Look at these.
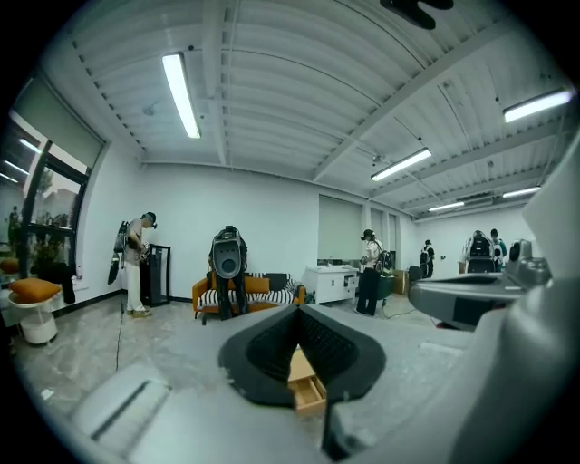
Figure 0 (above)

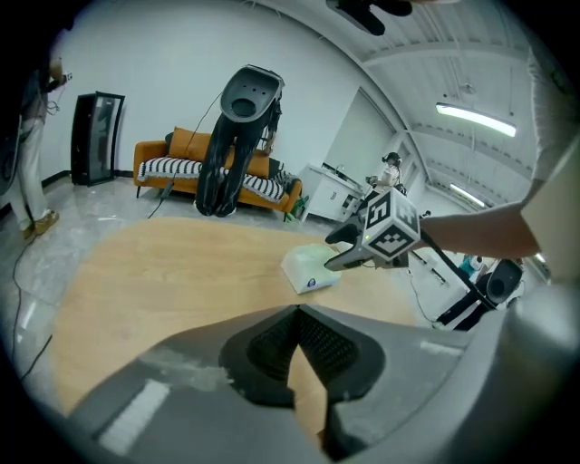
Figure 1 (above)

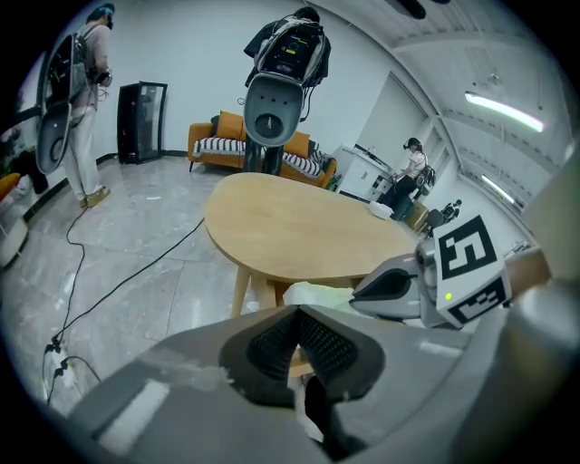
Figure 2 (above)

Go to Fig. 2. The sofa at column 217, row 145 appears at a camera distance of 3.7 ft.
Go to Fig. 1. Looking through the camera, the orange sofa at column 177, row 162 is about 3.1 ft away.
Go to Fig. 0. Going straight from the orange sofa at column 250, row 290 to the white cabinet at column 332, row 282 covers 4.8 ft.
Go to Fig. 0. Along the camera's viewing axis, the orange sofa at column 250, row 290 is 6.5 ft out.
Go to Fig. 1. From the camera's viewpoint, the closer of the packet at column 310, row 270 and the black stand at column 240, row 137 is the packet.
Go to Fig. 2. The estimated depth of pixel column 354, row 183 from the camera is 6.4 ft.
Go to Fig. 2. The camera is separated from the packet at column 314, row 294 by 0.6 ft.
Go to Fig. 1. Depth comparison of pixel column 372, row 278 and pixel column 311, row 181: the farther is pixel column 311, row 181.
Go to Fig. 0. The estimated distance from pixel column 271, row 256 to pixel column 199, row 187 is 6.3 ft.
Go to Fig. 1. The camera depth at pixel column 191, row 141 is 3.6 ft.
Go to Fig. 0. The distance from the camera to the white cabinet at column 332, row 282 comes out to 8.0 ft.
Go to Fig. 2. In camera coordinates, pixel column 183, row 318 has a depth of 1.3 ft.
